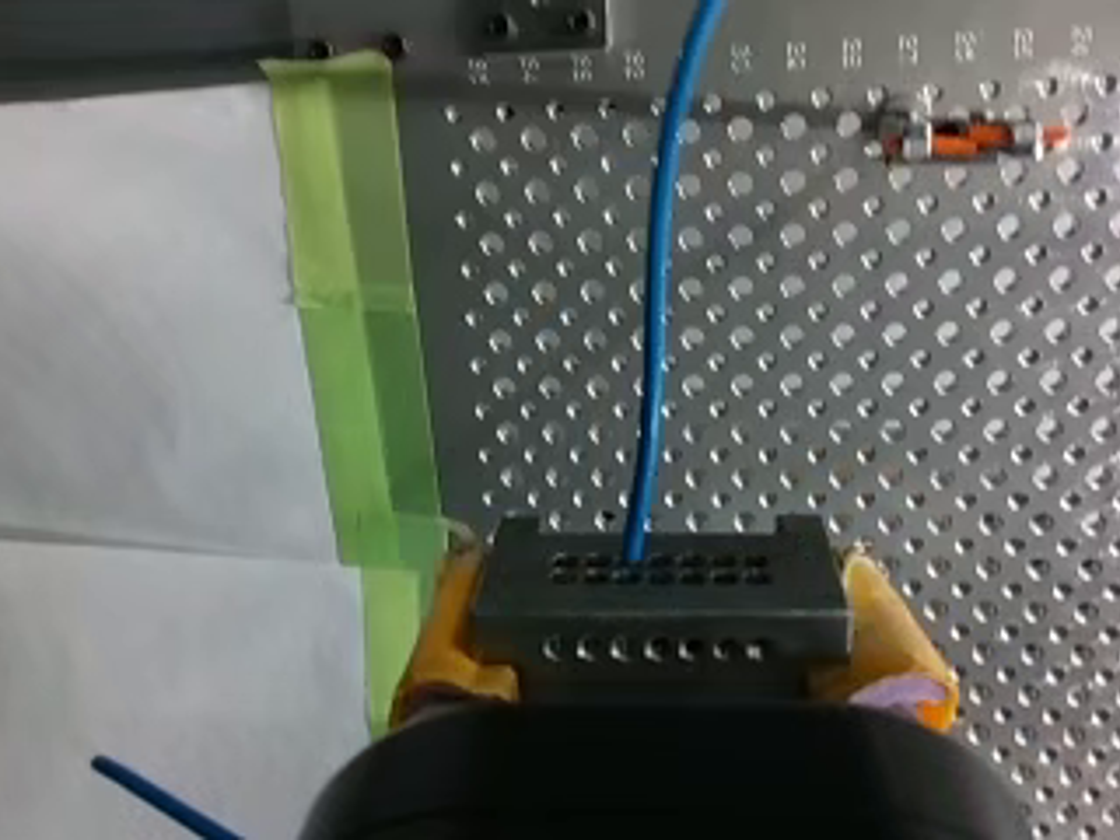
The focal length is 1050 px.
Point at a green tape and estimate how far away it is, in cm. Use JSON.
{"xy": [330, 96], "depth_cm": 41.4}
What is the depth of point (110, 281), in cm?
45.2
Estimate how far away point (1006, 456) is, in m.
0.425
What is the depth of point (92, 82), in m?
0.428
